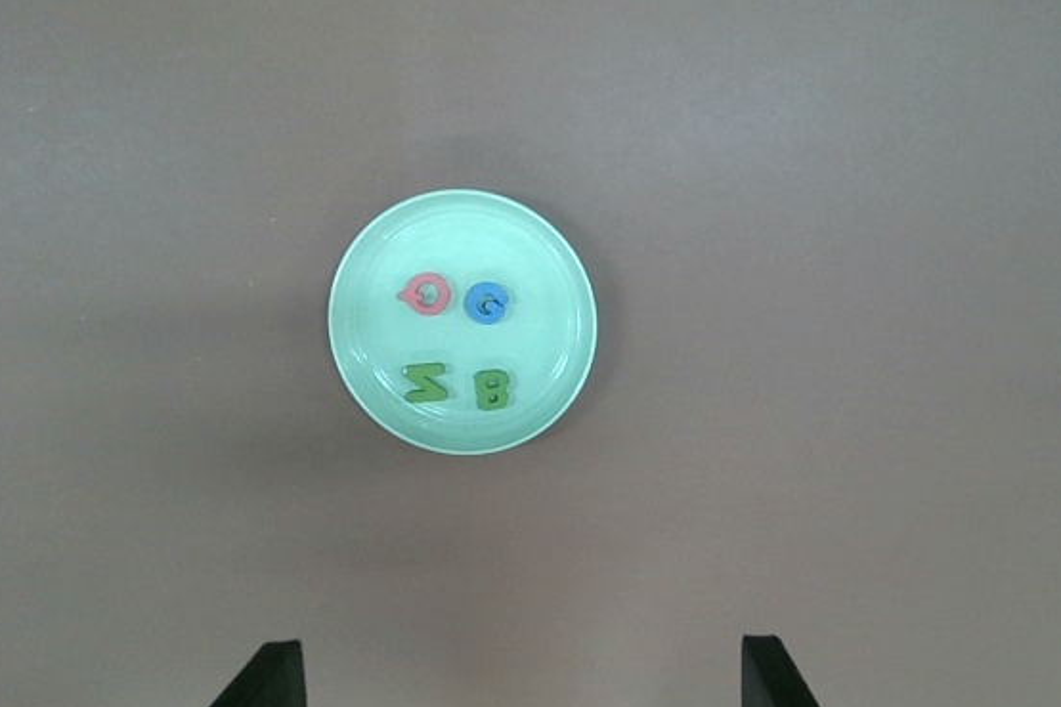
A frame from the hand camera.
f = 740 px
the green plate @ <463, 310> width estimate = 19.7 cm
